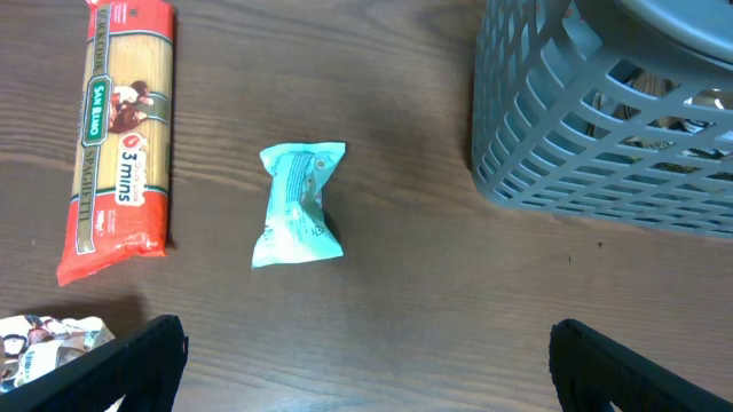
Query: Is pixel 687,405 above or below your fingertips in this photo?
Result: Below.
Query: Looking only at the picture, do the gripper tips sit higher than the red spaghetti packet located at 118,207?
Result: No.
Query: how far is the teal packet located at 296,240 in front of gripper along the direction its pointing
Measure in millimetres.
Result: About 207 mm.
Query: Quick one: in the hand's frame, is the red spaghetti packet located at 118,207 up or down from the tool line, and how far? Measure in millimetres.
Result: Down by 75 mm.
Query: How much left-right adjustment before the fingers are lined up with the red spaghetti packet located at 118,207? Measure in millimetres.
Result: Left by 224 mm.
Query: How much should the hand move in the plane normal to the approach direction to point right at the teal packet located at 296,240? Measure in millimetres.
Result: Left by 63 mm / down by 98 mm.
